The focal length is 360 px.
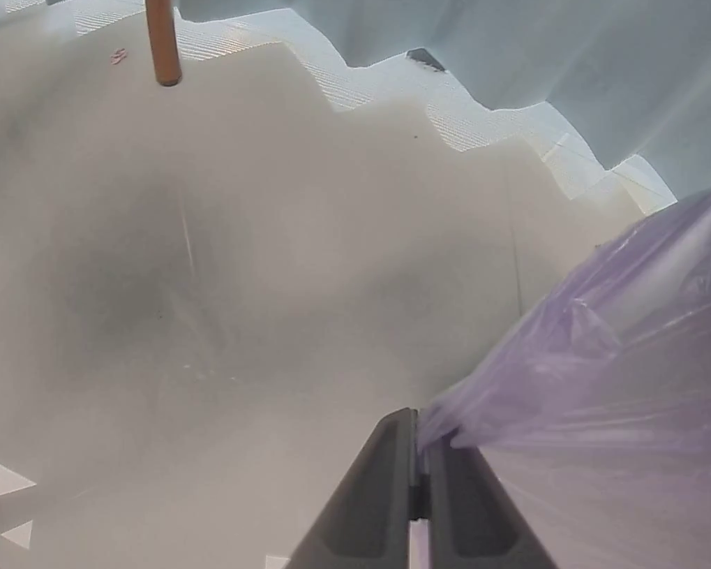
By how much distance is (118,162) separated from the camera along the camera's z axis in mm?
282

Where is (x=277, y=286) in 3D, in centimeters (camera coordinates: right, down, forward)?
(-6.0, 0.2, 27.8)

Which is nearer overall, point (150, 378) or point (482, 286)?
point (150, 378)

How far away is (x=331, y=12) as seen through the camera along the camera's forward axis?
0.33 metres

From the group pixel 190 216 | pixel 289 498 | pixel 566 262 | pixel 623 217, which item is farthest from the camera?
pixel 623 217

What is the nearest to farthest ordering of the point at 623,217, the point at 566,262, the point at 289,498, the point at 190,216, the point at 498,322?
the point at 289,498
the point at 190,216
the point at 498,322
the point at 566,262
the point at 623,217

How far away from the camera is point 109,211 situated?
0.26m

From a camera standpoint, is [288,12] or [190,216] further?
[288,12]

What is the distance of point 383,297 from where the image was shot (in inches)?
11.67

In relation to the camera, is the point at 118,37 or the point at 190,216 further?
the point at 118,37

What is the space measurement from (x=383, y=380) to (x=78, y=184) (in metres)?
0.30

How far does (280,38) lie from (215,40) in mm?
84

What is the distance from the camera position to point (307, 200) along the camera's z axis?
1.036ft

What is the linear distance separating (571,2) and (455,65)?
6.40 inches

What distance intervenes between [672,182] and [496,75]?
15.93 inches

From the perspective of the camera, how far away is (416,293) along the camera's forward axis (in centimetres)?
30.6

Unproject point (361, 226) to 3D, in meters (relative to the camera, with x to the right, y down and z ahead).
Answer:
(0.005, -0.051, 0.318)

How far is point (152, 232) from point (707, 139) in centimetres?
74.3

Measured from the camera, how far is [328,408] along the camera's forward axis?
253mm

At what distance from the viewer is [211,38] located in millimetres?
370

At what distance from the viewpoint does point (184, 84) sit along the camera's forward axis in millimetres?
333

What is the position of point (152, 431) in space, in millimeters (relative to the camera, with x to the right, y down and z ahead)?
(-132, 97, 219)

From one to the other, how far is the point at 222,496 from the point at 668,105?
58.4 centimetres
